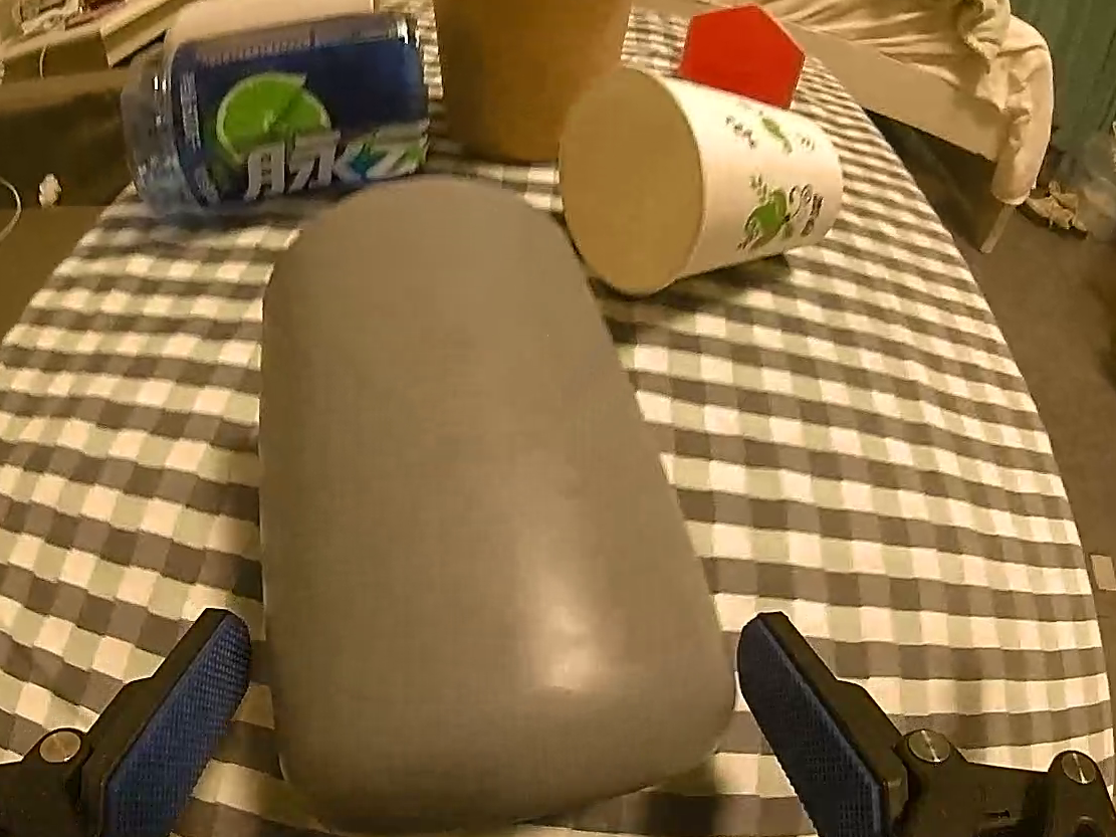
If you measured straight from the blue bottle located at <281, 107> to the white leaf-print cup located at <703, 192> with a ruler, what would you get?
Just about 13.7 centimeters.
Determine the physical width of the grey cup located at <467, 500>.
Around 6.6 centimeters across.
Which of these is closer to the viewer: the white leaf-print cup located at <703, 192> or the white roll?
The nearer one is the white leaf-print cup.
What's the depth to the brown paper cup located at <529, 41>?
18.9 centimeters.
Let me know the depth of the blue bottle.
It's about 17.6 centimeters away.
